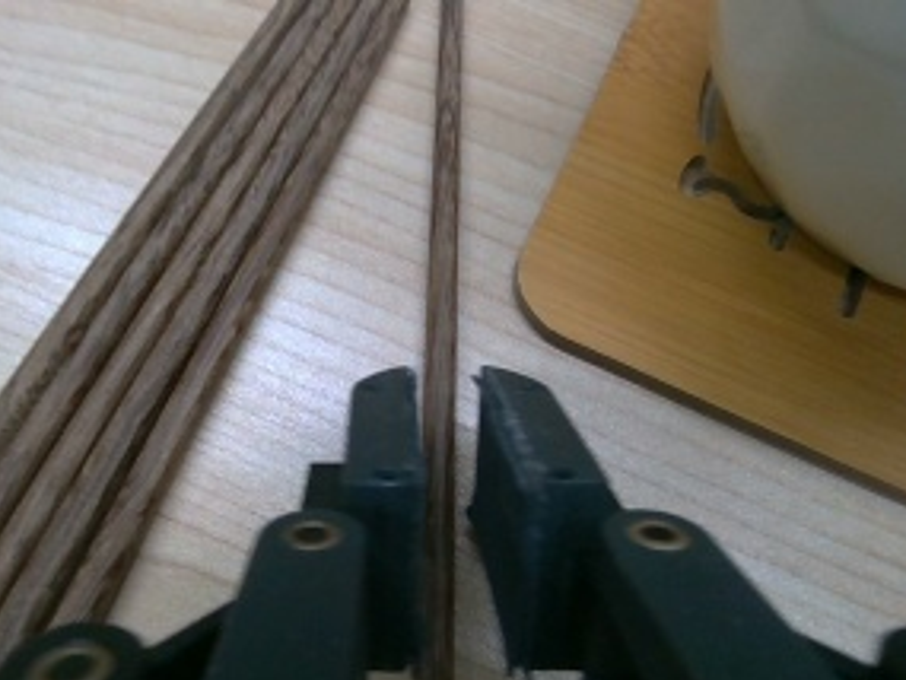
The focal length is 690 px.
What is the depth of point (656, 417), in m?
0.12
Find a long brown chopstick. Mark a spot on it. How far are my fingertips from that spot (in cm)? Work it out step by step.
Where the fingertips would meet: at (440, 421), depth ≈ 11.2 cm
Long brown chopstick: at (112, 376), depth ≈ 11.7 cm
Forward = object depth - fingertip depth = 11.7 - 11.2 = 0.5 cm
Right of the fingertips ≈ -5.5 cm
Down from the fingertips ≈ -0.7 cm
Straight-line distance = √(forward² + right² + down²) = √(0.5² + (-5.5)² + (-0.7)²) = 5.6 cm
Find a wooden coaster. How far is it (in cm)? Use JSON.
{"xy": [656, 281], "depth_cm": 12.6}
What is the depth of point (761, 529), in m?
0.12
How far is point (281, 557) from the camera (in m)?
0.07
